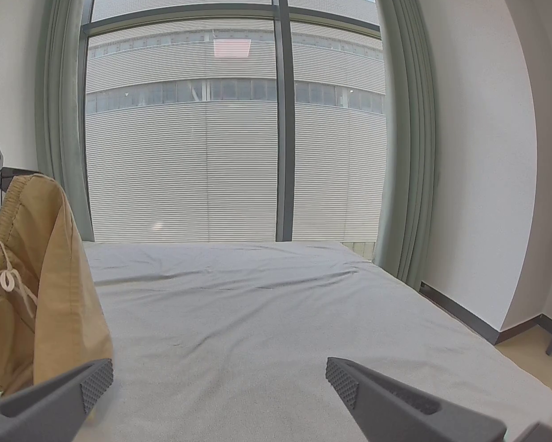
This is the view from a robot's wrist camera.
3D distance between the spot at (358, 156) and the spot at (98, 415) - 6.0 feet
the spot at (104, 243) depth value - 4.1 feet
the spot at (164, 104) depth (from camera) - 4.5 feet
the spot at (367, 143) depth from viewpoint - 5.3 feet
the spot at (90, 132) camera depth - 4.1 feet
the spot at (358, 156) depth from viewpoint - 5.3 feet
